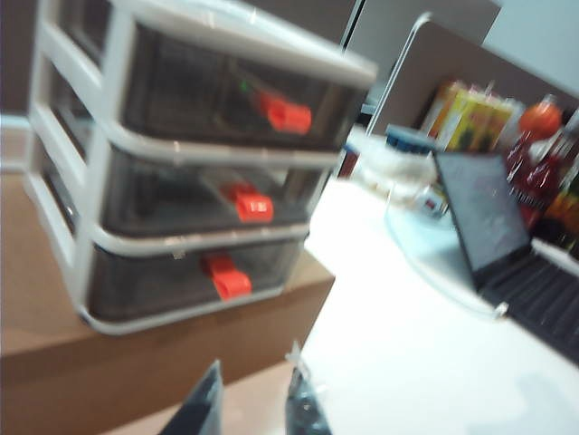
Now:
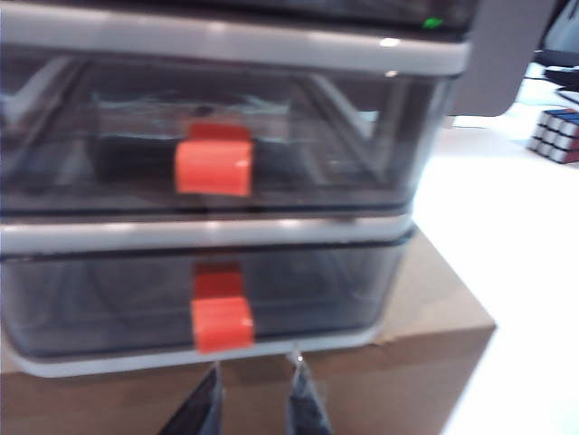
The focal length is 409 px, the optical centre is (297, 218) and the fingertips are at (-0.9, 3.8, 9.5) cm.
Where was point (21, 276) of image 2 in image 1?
[120, 269]
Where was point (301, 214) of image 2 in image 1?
[270, 226]
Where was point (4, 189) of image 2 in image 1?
[124, 219]
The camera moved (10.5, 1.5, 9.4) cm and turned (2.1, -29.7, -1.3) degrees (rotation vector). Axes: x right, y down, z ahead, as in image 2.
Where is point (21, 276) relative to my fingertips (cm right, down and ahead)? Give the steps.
Match in image 1: (120, 269)
Lens distortion: small
With the camera's turn undone = (120, 269) rotated by (-2.1, 29.7, 1.3) degrees = (341, 279)
Disparity in x = 341 - 21 = 320 px
Pixels from centre = 341 - 297 = 44 px
Depth = (focal length * move right - pixels from centre * move ahead) / disparity = (409 * 10.5 - 44 * 9.4) / 320 = (4294.5 - 413.6) / 320 = 3880.9 / 320 = 12.1 cm
Right of the camera = (x - centre x) * depth / focal length = (21 - 297) * 12.1 / 409 = -8.2 cm
Down from the camera = (y - centre y) * depth / focal length = (276 - 218) * 12.1 / 409 = 1.7 cm
From the fingertips = (right, down, depth) - fingertips = (-8.2, 1.7, 12.1) - (-0.9, 3.8, 9.5) = (-7.3, -2.1, 2.6) cm
Is that point where the fingertips would close? no
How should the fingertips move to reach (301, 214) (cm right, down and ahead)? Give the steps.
Match in image 1: (270, 226)
Lens distortion: small
With the camera's turn undone = (270, 226) rotated by (-2.1, 29.7, 1.3) degrees = (496, 245)
Disparity in x = 496 - 301 = 195 px
Pixels from centre = 496 - 297 = 199 px
Depth = (focal length * move right - pixels from centre * move ahead) / disparity = (409 * 10.5 - 199 * 9.4) / 195 = (4294.5 - 1870.6) / 195 = 2423.9 / 195 = 12.4 cm
Right of the camera = (x - centre x) * depth / focal length = (301 - 297) * 12.4 / 409 = 0.1 cm
Down from the camera = (y - centre y) * depth / focal length = (214 - 218) * 12.4 / 409 = -0.1 cm
From the fingertips = (right, down, depth) - fingertips = (0.1, -0.1, 12.4) - (-0.9, 3.8, 9.5) = (1.0, -3.9, 2.9) cm
Is that point where the fingertips would close? no
